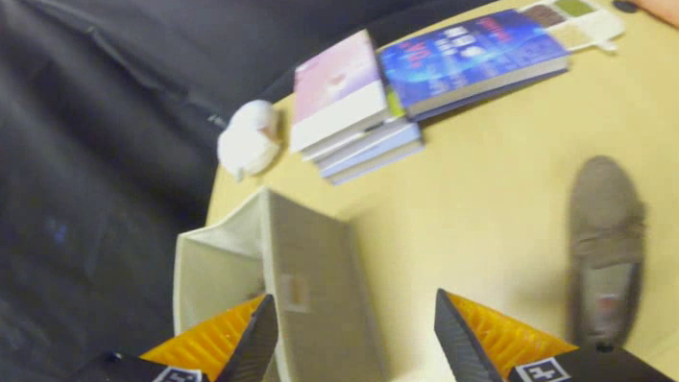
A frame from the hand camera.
> What's the 3D distance the spot at 205,13 to the spot at 594,228? Answer in a sentence.
The spot at 205,13 and the spot at 594,228 are 89.5 centimetres apart.
> the depth at the spot at 327,218? Answer in a sentence.
The range from the camera to the spot at 327,218 is 40.7 centimetres.
> The spot at 224,85 and the spot at 205,13: which is further from the camera? Answer in a sentence.
Comparing how far the spot at 224,85 and the spot at 205,13 are from the camera, the farther is the spot at 224,85.
